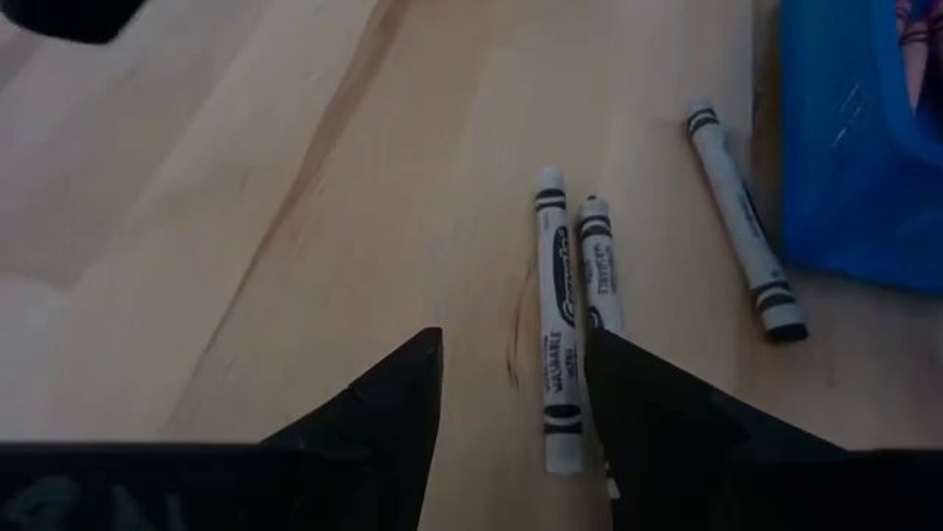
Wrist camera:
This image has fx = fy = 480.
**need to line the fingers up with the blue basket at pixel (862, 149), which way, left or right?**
Right.

